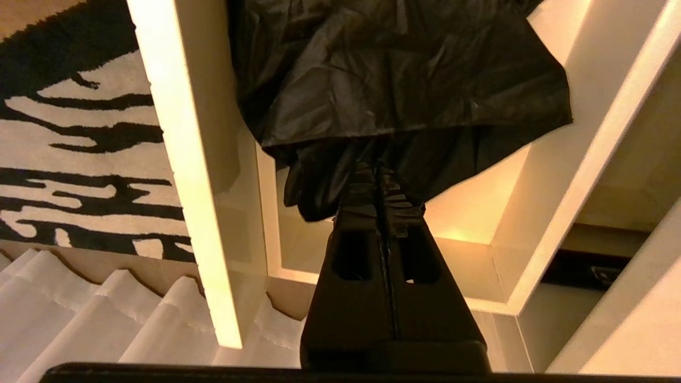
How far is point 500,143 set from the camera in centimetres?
19.5

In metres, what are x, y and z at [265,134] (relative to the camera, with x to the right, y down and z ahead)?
(-0.036, -0.027, 0.160)

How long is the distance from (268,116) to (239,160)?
49 millimetres

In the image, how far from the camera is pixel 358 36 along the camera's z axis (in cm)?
14.2

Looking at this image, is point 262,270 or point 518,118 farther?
point 262,270

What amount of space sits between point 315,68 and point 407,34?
0.136 feet

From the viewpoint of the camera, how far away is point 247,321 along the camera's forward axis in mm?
235

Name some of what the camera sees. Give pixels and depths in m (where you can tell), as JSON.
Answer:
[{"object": "patterned rug", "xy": [80, 138]}, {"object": "umbrella cloth", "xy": [393, 68], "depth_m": 0.148}]

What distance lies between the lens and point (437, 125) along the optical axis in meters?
0.161

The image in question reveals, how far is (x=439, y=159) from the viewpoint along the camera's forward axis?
201mm

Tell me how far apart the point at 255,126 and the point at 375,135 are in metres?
0.072

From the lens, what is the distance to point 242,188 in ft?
0.674

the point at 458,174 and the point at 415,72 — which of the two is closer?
the point at 415,72

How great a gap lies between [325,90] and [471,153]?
0.329 feet

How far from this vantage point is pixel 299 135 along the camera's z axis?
0.153 metres

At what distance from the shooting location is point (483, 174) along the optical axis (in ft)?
0.866

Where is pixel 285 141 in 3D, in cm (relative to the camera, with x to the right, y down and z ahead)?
(-2.5, -2.3, 15.5)
